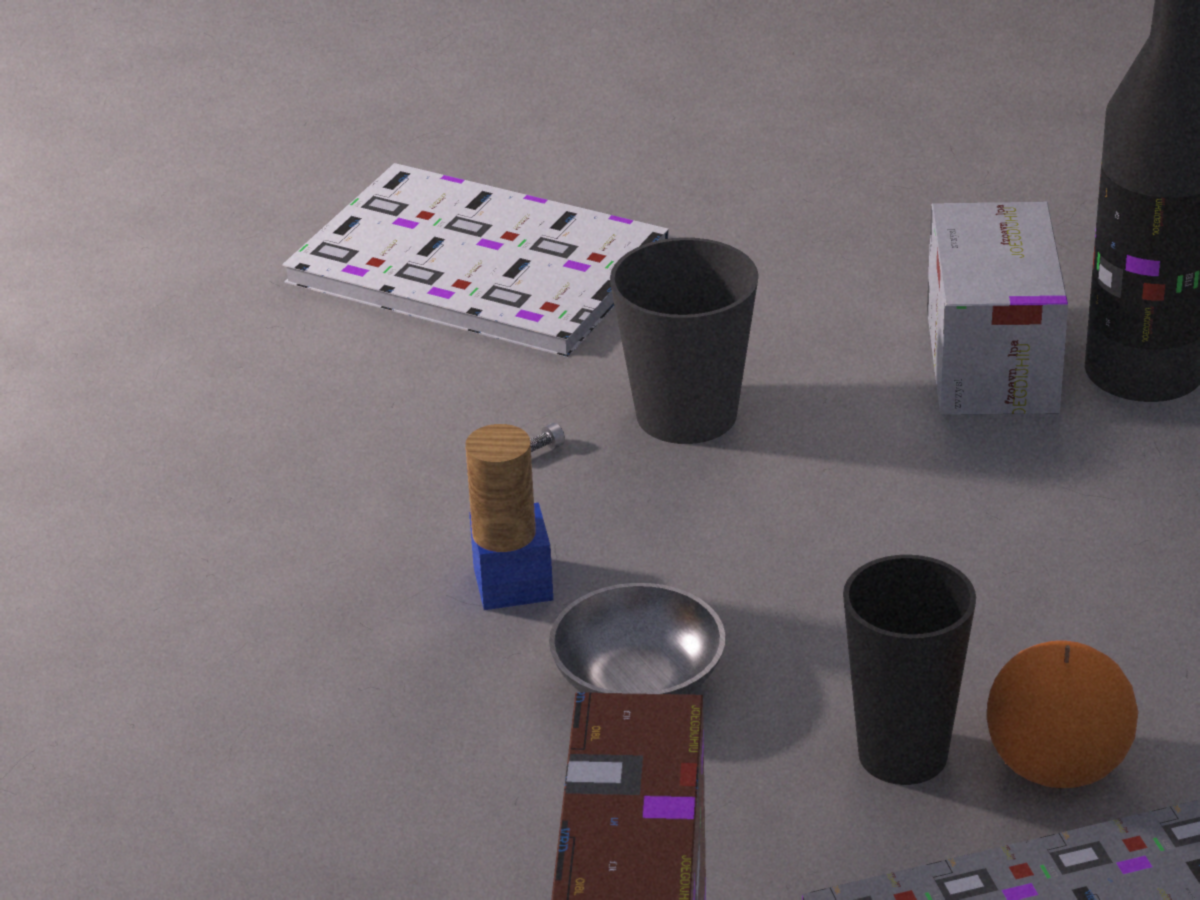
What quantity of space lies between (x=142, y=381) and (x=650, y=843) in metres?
0.753

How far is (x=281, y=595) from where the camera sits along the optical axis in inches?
63.80

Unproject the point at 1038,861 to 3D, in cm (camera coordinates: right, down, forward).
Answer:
(22.1, 20.8, 139.6)

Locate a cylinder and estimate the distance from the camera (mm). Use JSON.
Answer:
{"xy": [500, 487], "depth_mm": 1553}

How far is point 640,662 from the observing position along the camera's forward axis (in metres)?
1.555

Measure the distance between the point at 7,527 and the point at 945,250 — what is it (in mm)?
607

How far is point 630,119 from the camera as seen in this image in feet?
6.772

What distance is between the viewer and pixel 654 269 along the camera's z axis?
1.733m

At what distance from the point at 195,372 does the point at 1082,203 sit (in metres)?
0.631

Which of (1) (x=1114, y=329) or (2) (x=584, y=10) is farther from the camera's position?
(2) (x=584, y=10)

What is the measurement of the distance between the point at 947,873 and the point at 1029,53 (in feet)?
2.992

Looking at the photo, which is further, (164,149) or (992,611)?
(164,149)

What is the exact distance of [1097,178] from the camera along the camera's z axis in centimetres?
197.2

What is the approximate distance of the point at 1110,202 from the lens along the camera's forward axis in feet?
5.533

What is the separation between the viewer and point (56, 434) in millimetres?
1760

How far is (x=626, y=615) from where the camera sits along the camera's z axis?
1573 millimetres

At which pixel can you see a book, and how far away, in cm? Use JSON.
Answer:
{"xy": [472, 258], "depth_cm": 188.6}

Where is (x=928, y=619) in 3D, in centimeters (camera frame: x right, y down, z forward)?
(17.4, 9.0, 146.7)

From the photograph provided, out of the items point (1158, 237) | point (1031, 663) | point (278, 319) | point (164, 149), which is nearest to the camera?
point (1031, 663)
